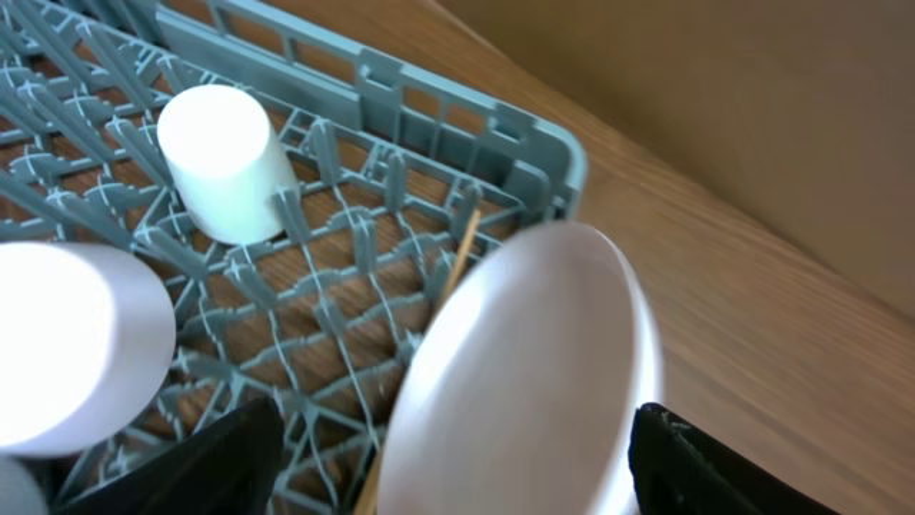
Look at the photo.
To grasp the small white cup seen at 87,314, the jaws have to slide left.
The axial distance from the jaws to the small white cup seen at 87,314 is twelve centimetres.
